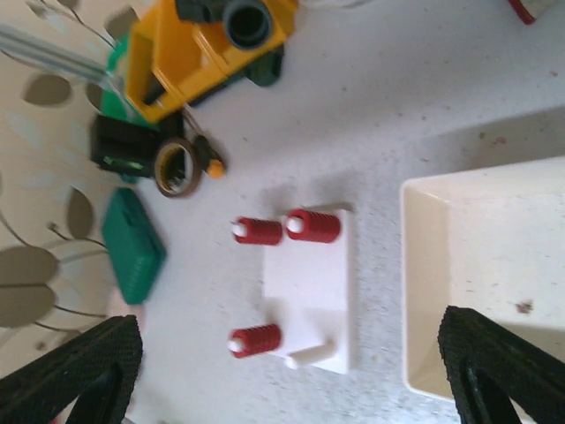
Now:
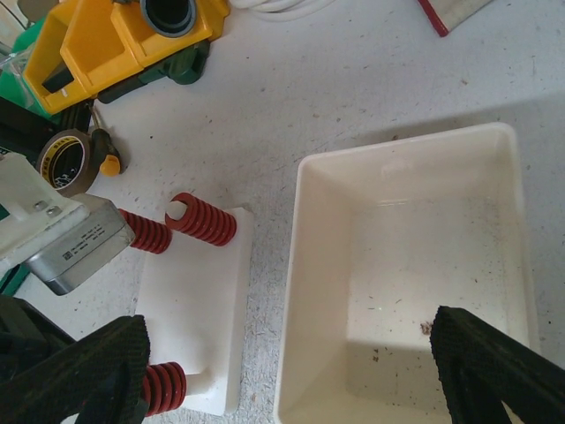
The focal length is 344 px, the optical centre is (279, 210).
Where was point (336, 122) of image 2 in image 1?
[422, 120]
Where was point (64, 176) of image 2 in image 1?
[175, 178]
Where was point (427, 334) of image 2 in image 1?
[522, 312]
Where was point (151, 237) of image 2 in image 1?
[266, 234]
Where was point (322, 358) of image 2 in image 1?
[432, 334]
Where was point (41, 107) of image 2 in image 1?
[143, 119]
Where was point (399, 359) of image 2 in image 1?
hidden
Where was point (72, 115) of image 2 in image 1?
[169, 122]
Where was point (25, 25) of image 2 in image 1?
[113, 45]
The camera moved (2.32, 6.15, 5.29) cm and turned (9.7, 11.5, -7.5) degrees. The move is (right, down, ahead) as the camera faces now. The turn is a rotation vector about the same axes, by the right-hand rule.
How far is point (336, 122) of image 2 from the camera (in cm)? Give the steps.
In image 1: (422, 120)
Lens distortion: small
Corrected for the turn = (422, 120) rotated by (-9.7, -11.5, 7.5) degrees = (350, 197)
Parallax in y = 197 - 122 = 75 px
Pixels from centre = 197 - 210 = -13 px
Depth = (focal length · move down - pixels from centre · move ahead) / parallax = (344 · 6.15 - (-13) · 5.29) / 75 = (2115.6 - (-68.77)) / 75 = 2184.37 / 75 = 29.1 cm
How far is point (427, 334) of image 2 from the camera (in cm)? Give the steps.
In image 1: (522, 312)
Lens distortion: small
Corrected for the turn = (522, 312) rotated by (-9.7, -11.5, 7.5) degrees = (425, 390)
Parallax in y = 390 - 334 = 56 px
Pixels from centre = 390 - 210 = 180 px
Depth = (focal length · move down - pixels from centre · move ahead) / parallax = (344 · 6.15 - 180 · 5.29) / 56 = (2115.6 - 952.2) / 56 = 1163.4 / 56 = 20.8 cm
